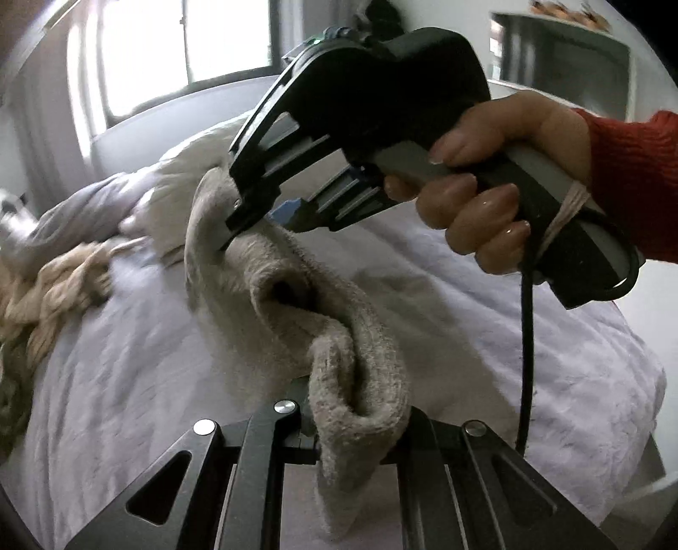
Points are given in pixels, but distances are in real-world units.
- the spot at pixel 149,180 to the spot at pixel 164,147 dist: 1.083 meters.
- the spot at pixel 470,312 to the spot at pixel 226,128 dist: 0.615 meters.
- the spot at pixel 364,511 to the spot at pixel 173,128 dist: 2.008 meters.
- the spot at pixel 132,253 distance from viewpoint: 0.469 meters.
- camera depth of the spot at pixel 149,180: 0.614 meters.
- more remote of the spot at pixel 173,128 and the spot at pixel 470,312: The spot at pixel 173,128.
- the spot at pixel 364,511 observed depth: 0.175 meters.
